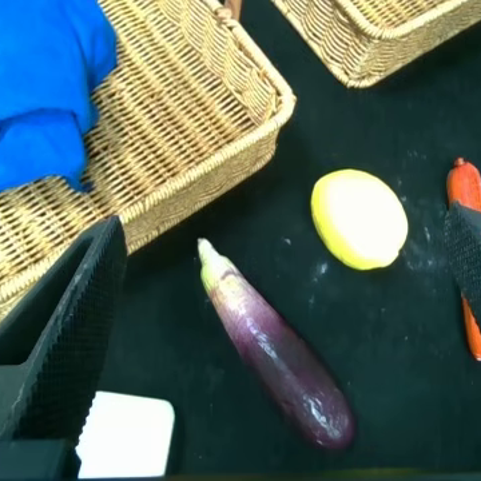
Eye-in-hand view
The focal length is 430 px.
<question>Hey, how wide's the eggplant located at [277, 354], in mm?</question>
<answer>38 mm</answer>
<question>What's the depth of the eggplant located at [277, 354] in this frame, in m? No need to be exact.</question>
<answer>0.29 m</answer>
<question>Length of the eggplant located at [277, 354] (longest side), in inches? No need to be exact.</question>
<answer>7 in</answer>
